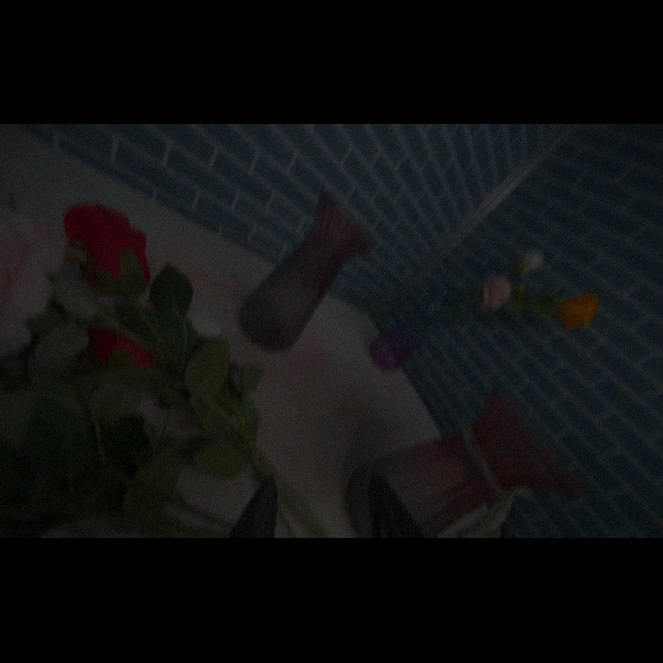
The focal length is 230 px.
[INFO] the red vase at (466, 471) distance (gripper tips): 208 mm
